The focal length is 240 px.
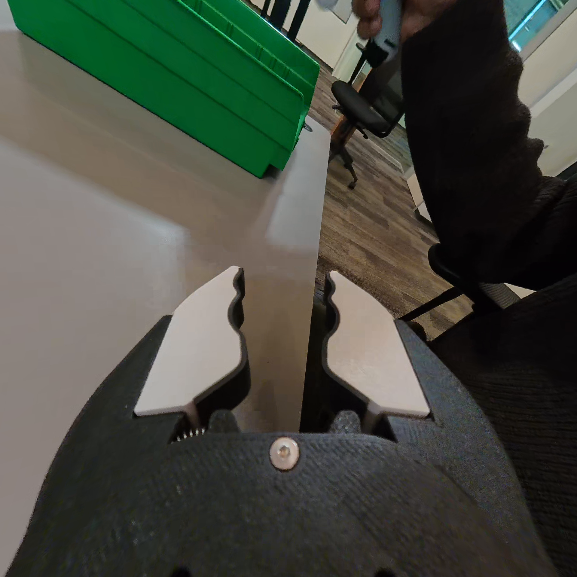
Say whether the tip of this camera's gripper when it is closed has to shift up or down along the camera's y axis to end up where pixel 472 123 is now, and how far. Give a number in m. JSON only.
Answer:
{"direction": "up", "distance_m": 0.182}

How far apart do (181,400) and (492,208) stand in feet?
1.299

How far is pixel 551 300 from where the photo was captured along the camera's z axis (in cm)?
25.2

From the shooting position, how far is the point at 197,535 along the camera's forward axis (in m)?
0.040

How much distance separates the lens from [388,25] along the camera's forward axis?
0.243m

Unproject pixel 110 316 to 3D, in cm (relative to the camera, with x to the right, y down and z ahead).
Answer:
(-10.5, 1.6, 14.3)

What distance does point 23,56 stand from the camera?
221mm

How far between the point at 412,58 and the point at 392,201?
2.843 meters

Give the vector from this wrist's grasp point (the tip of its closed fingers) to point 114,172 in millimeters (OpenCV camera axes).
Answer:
(-143, -87, 56)

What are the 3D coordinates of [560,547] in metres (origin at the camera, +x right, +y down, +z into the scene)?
(0.159, 0.152, 0.142)

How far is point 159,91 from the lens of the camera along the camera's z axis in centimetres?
24.9

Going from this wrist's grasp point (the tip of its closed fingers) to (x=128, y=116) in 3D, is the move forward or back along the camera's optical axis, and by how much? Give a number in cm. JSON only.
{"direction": "forward", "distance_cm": 10.2}

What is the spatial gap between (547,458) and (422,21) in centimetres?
38.4

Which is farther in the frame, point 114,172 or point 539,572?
point 114,172

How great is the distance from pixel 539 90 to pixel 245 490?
12.031 ft

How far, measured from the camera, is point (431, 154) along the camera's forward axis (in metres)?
0.325

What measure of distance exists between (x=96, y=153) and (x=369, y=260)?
69.70 inches

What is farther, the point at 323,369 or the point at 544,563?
the point at 323,369

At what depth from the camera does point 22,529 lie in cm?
9.1

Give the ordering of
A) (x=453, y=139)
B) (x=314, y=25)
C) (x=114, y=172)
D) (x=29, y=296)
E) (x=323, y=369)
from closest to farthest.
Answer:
1. (x=323, y=369)
2. (x=29, y=296)
3. (x=114, y=172)
4. (x=453, y=139)
5. (x=314, y=25)

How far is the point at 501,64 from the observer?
0.245m

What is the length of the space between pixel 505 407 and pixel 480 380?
3.9 cm

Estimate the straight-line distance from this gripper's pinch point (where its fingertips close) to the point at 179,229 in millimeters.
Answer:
114

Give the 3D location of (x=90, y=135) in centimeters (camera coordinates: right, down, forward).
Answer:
(-17.1, -13.2, 20.9)

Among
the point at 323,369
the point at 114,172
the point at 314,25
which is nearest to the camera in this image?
the point at 323,369

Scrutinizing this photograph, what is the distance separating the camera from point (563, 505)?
5.93 inches

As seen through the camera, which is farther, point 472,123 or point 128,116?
point 472,123
